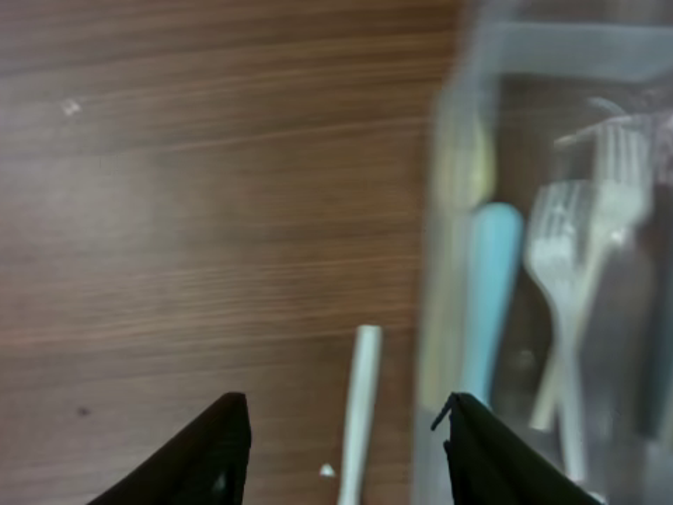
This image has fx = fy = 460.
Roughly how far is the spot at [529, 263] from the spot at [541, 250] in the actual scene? ~0.010 m
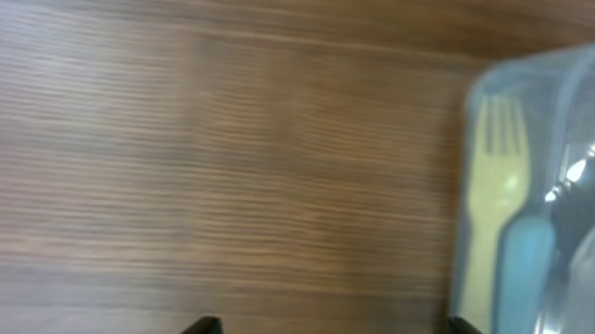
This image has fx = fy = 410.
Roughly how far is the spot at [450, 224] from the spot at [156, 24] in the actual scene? ~0.150 m
